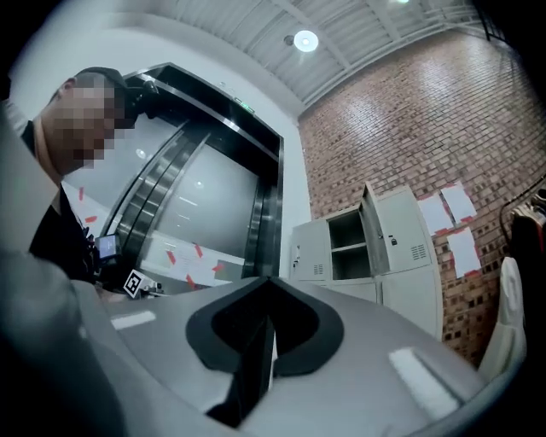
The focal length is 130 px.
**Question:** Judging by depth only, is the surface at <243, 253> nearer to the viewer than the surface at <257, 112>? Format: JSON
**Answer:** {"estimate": true}

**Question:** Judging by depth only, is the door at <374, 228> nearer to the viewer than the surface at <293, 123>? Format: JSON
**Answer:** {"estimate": true}

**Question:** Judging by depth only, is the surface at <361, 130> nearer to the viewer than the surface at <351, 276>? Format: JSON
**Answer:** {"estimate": false}

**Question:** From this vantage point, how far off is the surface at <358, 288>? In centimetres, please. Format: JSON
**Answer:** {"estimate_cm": 54.3}

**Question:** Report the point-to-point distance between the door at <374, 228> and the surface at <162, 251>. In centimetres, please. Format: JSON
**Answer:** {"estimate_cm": 112.7}

